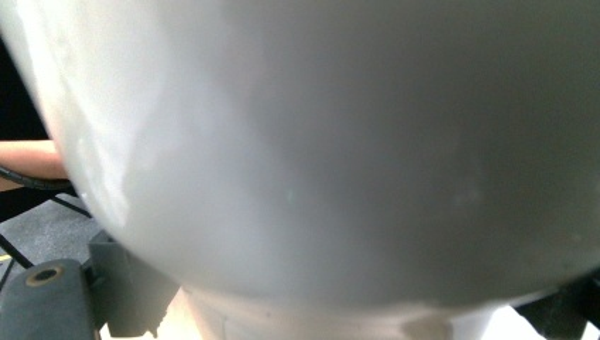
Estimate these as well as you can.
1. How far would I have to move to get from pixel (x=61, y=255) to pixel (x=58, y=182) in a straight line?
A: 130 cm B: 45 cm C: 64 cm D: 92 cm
A: 130 cm
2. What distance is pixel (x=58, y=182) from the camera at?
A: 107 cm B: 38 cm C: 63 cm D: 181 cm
B: 38 cm
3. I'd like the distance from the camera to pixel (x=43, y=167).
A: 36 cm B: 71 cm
A: 36 cm
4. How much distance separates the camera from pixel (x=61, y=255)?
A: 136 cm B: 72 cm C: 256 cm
A: 136 cm
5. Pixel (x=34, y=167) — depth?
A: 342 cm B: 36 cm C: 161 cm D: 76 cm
B: 36 cm
